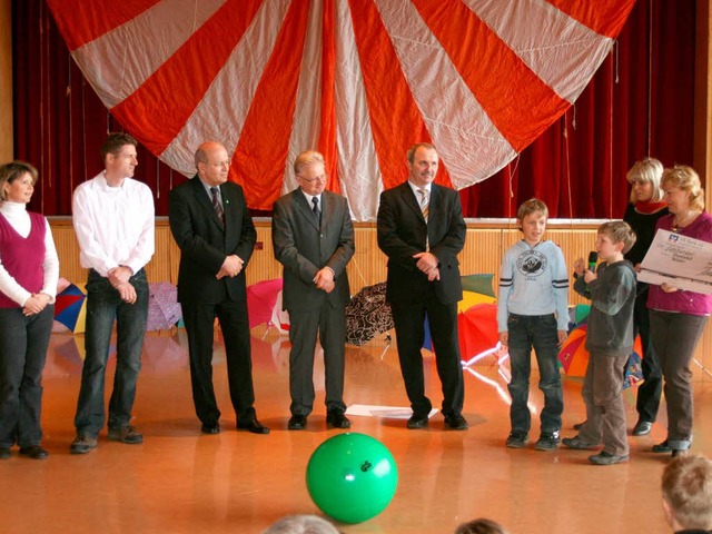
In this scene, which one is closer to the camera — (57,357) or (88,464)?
(88,464)

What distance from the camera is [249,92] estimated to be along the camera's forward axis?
7645mm

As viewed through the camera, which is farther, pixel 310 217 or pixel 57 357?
pixel 57 357

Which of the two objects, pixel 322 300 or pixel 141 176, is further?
pixel 141 176

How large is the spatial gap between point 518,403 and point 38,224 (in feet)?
7.72

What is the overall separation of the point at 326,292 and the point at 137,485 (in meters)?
1.42

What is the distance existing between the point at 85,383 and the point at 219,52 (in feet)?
12.6

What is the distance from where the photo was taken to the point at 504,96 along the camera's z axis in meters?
7.32

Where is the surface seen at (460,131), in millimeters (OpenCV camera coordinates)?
(798, -1037, 7414)

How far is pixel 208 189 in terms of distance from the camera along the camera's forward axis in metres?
4.81

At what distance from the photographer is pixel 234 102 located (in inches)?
302

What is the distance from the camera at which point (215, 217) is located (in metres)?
4.79

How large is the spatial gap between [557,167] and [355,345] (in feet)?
8.33

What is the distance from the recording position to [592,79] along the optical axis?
319 inches

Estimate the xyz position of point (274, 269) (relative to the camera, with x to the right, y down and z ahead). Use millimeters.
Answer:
(-722, 25, 8531)

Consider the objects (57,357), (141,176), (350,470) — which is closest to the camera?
(350,470)

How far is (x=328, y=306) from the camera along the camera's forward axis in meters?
4.89

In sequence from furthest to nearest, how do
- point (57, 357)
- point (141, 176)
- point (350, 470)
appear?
point (141, 176)
point (57, 357)
point (350, 470)

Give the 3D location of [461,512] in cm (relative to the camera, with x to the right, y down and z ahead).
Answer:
(39, 91, 359)

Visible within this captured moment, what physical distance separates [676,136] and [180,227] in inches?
195

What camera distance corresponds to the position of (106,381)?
601 cm

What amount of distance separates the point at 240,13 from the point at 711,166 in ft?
12.7

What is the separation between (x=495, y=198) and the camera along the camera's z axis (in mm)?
8383
